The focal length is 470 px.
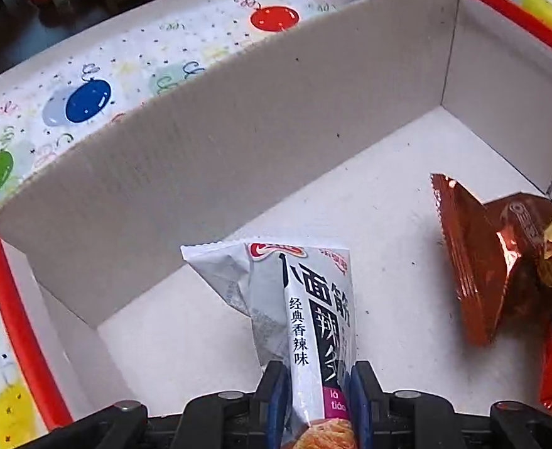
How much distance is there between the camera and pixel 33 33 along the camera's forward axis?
193.9 centimetres

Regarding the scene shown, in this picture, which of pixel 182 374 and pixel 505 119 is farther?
pixel 505 119

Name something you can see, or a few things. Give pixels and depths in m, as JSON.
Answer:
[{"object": "white pack", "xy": [304, 318], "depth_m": 0.132}, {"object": "box", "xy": [259, 80], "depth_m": 0.212}]

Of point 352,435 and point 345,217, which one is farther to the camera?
point 345,217

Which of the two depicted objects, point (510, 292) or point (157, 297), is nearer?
point (510, 292)

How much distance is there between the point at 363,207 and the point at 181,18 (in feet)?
0.906

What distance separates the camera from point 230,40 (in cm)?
38.4

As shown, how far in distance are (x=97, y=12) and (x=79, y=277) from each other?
6.801 feet

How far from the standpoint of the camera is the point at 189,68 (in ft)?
1.208

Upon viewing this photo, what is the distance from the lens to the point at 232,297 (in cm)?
15.9

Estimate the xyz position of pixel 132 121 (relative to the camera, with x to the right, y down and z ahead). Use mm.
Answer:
(-59, -43, 185)

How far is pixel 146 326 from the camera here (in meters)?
0.249

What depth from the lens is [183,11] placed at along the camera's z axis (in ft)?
1.388

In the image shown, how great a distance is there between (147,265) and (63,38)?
201.9 cm

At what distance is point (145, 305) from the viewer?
0.840ft

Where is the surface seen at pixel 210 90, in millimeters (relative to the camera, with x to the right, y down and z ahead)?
(-29, -58, 200)

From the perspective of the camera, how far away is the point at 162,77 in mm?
368

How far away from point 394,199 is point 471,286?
0.313 ft
